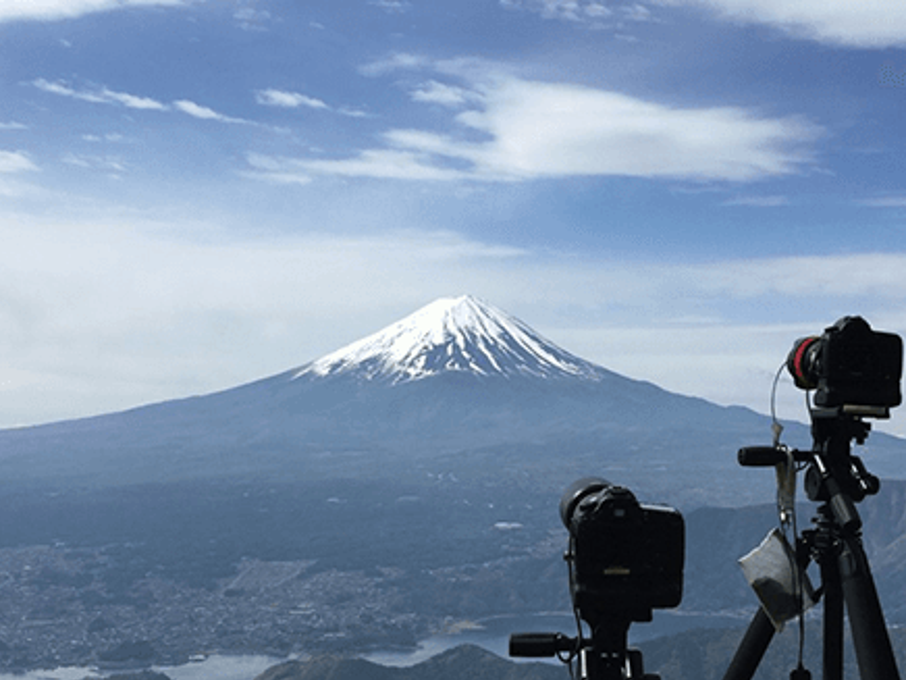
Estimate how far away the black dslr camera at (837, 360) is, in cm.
293.6
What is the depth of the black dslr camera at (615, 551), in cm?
222.3
